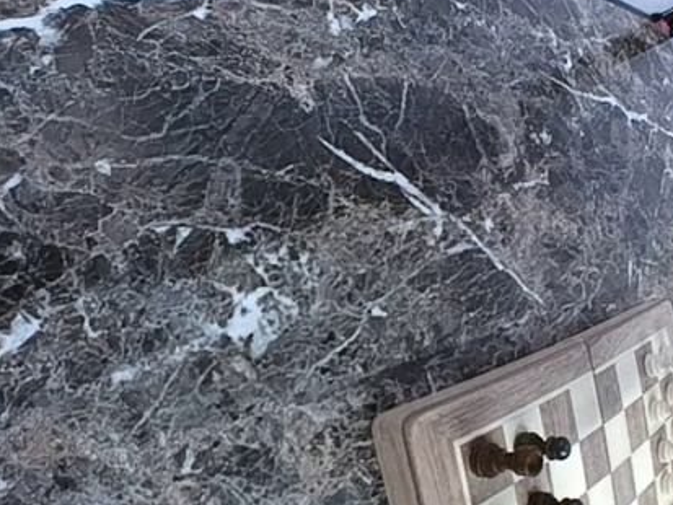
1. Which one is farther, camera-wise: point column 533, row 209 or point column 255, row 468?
Point column 533, row 209.
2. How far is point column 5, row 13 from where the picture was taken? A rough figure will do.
19 cm.
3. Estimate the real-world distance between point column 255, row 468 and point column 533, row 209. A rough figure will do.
24 cm.
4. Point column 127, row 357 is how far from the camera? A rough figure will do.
19 cm.
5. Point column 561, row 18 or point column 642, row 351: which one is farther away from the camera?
Point column 561, row 18.
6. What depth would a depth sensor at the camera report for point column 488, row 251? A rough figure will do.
31 cm.
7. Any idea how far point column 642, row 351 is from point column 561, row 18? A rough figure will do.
30 cm.
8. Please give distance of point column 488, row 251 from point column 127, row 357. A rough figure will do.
20 cm.
